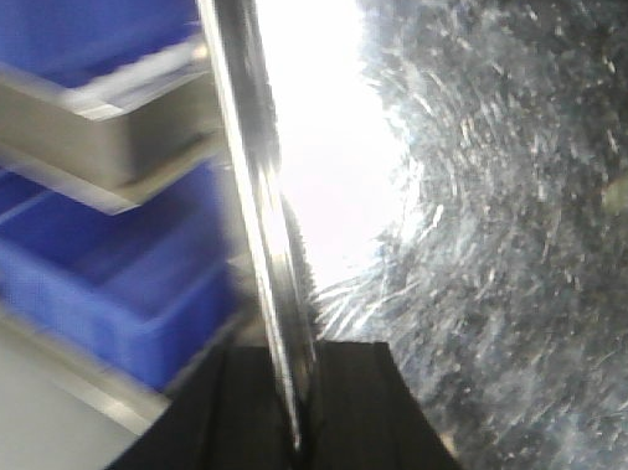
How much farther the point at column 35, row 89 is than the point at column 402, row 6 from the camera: 38 centimetres.
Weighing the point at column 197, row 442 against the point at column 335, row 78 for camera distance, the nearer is the point at column 197, row 442.
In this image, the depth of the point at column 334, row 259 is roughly 16 centimetres.
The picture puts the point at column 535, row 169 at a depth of 16 centimetres.
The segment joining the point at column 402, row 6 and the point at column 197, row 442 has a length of 12 centimetres.
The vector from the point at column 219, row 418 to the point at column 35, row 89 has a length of 53 centimetres.
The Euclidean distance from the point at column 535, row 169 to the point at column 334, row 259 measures 6 centimetres.
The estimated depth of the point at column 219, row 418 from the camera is 9 centimetres.
